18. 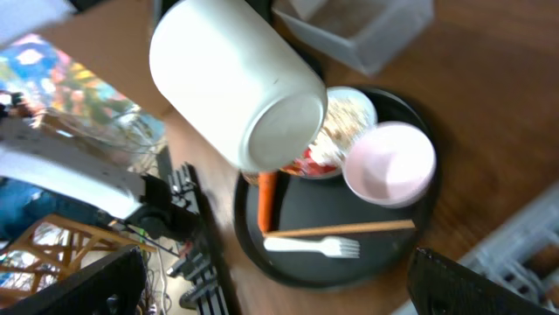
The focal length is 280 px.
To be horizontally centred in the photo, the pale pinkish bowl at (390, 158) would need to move left.
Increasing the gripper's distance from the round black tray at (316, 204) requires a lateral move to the left.
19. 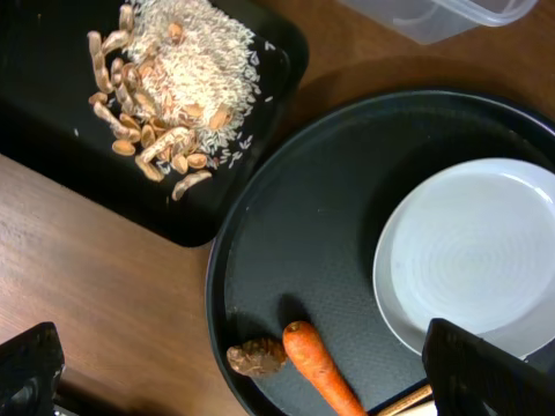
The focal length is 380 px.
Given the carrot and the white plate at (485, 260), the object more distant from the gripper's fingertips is the white plate.
